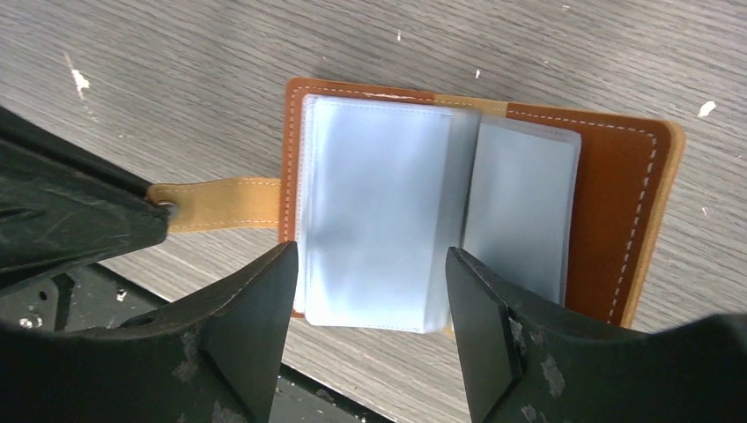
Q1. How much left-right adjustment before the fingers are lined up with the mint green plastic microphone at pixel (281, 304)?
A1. not in frame

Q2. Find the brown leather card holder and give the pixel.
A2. (617, 203)

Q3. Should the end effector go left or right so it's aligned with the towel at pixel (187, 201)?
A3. can't see any towel

